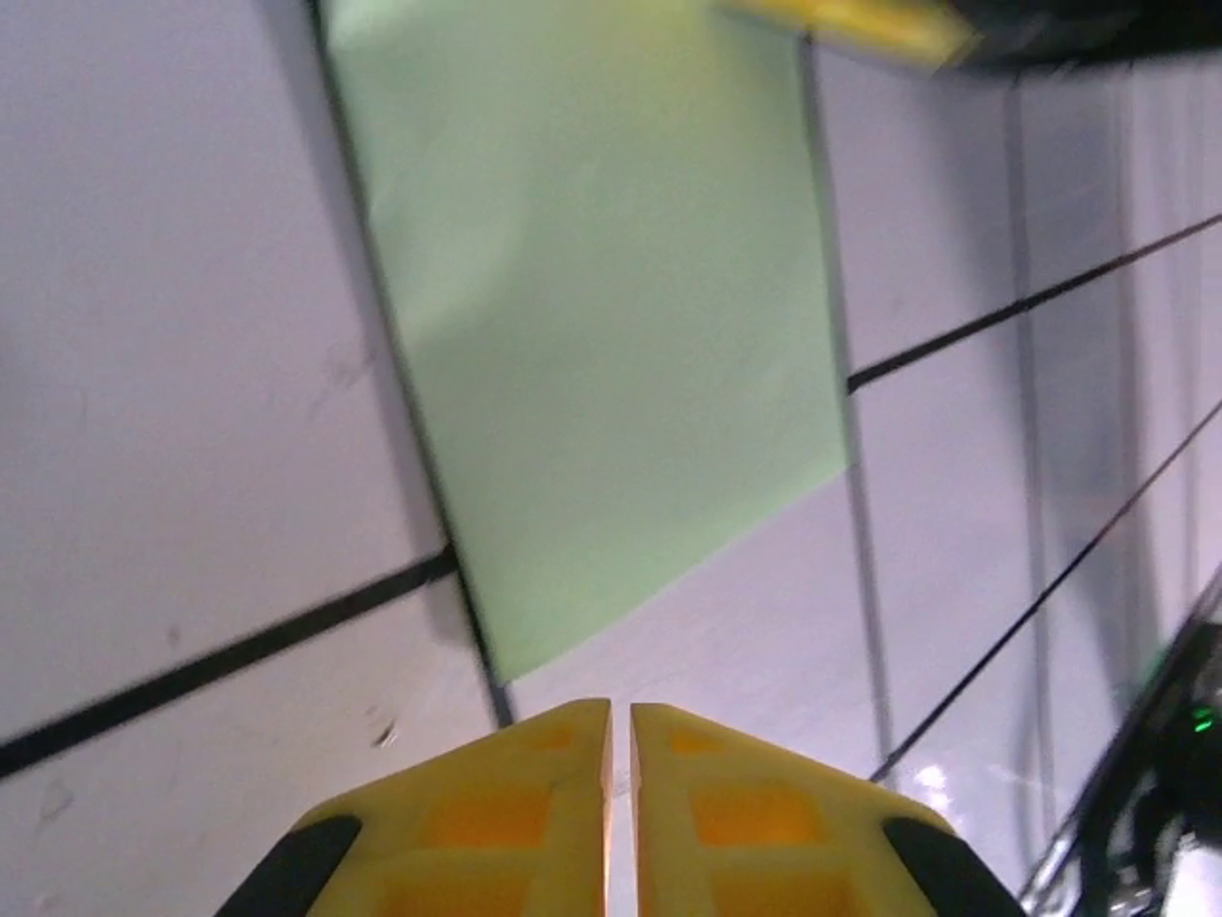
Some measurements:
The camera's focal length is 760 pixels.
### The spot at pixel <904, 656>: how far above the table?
0.0 in

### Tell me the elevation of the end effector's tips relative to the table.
1.1 in

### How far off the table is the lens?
3.7 in

